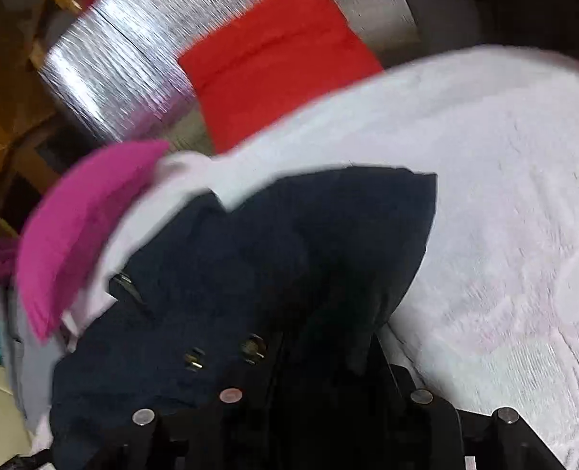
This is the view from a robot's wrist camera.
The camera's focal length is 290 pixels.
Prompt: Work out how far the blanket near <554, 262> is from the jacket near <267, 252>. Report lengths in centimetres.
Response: 19.3cm

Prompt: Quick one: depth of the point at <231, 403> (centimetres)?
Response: 7.3cm

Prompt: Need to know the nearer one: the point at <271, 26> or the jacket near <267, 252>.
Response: the jacket near <267, 252>

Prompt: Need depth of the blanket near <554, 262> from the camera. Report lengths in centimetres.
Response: 12.0cm

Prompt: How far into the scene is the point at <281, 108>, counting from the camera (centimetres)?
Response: 52.6cm

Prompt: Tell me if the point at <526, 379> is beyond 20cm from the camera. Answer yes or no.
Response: no

